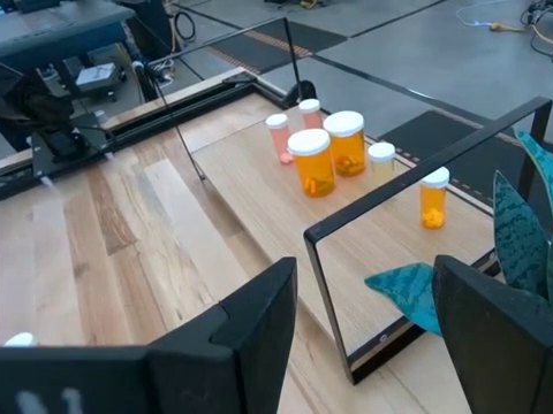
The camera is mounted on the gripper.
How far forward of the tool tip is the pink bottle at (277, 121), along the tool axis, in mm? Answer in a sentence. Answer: Along where the gripper points, the separation between its tips and the pink bottle at (277, 121) is 364 mm.
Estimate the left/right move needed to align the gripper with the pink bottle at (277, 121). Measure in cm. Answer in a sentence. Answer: The arm's lateral step to align the jaws with the pink bottle at (277, 121) is 7.8 cm left.
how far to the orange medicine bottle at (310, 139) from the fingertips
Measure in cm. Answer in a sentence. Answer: The gap from the gripper tips to the orange medicine bottle at (310, 139) is around 30.1 cm.
